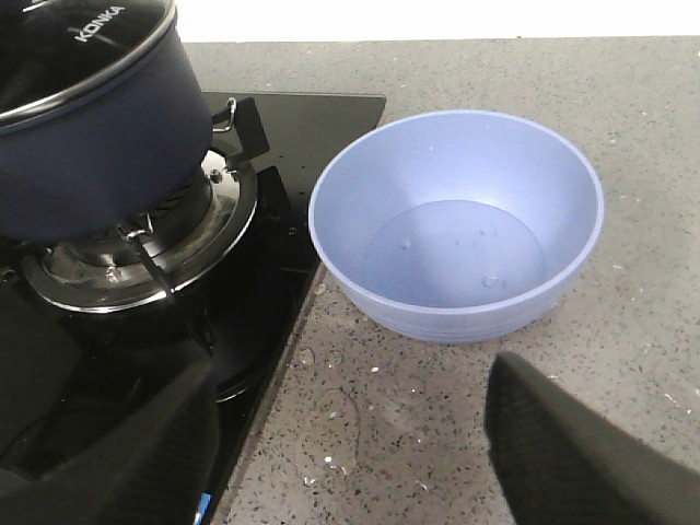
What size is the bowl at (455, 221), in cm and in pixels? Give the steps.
Physical size ≈ 13.8 cm
Edges: (310, 226), (601, 226)
Size in pixels = 601 − 310 = 291 px
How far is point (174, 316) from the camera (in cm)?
34.1
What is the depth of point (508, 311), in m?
0.229
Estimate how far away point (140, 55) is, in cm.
26.9
